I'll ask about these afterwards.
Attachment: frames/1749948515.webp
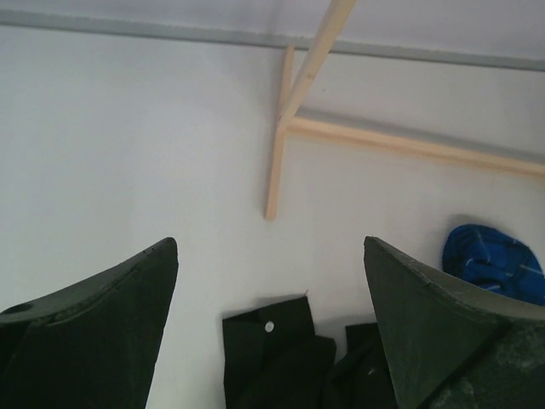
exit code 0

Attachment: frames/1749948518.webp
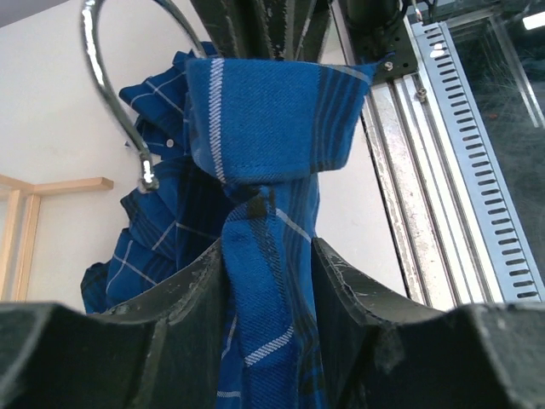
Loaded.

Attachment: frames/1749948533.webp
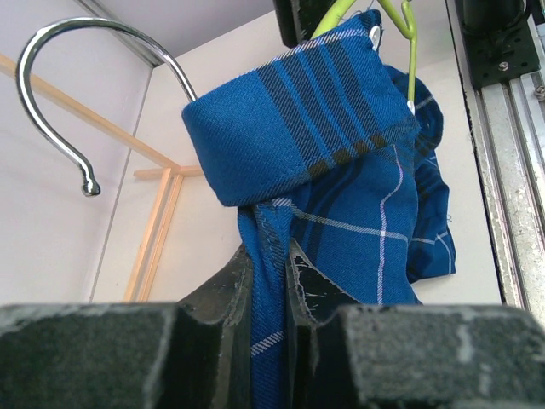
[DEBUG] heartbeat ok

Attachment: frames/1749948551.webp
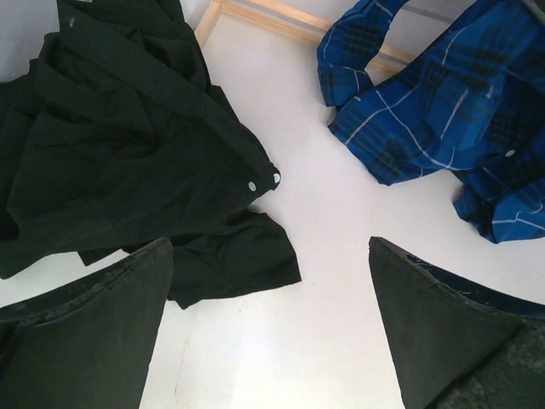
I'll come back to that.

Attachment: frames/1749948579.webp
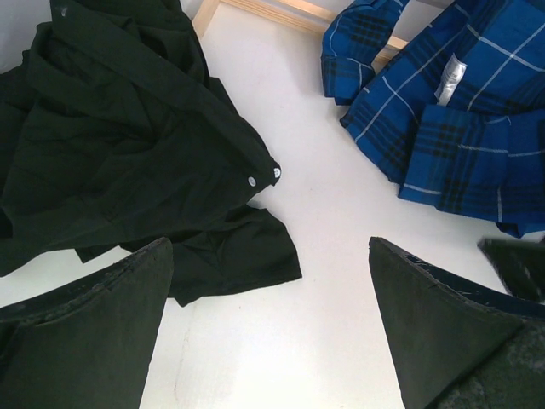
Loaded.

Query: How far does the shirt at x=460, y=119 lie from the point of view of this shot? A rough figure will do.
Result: 0.39 metres
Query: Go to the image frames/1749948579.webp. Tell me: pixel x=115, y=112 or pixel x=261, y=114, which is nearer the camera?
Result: Pixel x=115, y=112
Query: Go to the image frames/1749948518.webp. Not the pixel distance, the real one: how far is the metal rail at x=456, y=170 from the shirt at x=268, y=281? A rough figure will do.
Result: 0.34 metres
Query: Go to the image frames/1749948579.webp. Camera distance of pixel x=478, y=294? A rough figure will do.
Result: 0.08 metres
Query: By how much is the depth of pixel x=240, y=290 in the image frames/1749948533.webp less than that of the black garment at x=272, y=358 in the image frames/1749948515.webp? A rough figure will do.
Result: 0.33 metres
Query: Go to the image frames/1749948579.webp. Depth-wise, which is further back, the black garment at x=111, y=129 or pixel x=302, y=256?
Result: Pixel x=302, y=256
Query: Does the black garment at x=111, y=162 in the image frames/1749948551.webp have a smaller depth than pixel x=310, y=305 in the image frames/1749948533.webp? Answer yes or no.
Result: No
